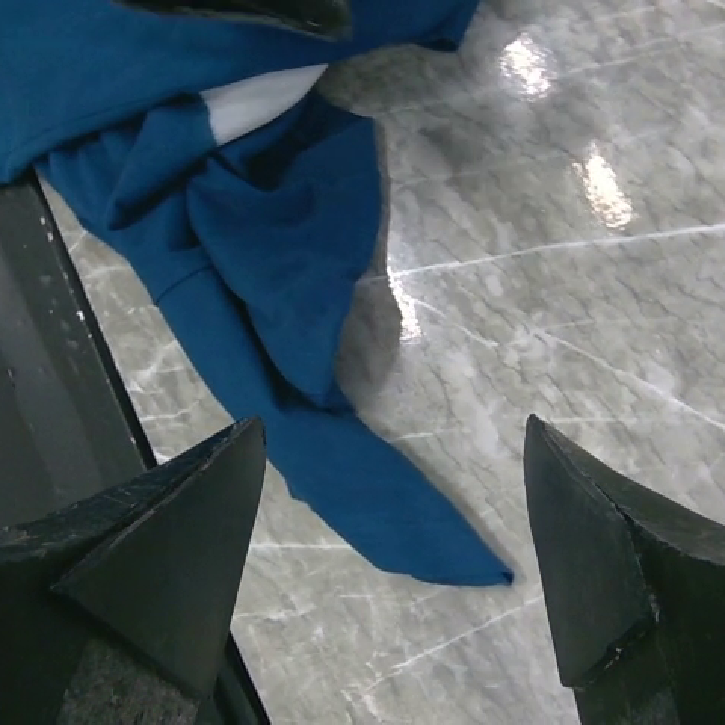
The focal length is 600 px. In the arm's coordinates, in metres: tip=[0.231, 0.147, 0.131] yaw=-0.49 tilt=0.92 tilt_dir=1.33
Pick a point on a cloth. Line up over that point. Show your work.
Cloth: at (243, 227)
Spot straight below the gripper: (487, 402)
Offset right in the picture ≈ -0.100 m
Offset up in the picture ≈ 0.077 m
Picture right, in the arm's axes = (cos(yaw), sin(yaw)) = (cos(-0.49), sin(-0.49)) = (0.882, -0.471)
Picture up, in the arm's axes = (-sin(yaw), cos(yaw)) = (0.471, 0.882)
Move = offset right * picture right + offset up * picture up = -0.100 * (0.882, -0.471) + 0.077 * (0.471, 0.882) = (-0.052, 0.115) m
New position = tip + move = (0.231, 0.147) + (-0.052, 0.115) = (0.179, 0.262) m
Length of the move = sqrt((-0.052)^2 + 0.115^2) = 0.126 m
Already lined up (within 0.02 m)? 0.126 >= 0.02, so no
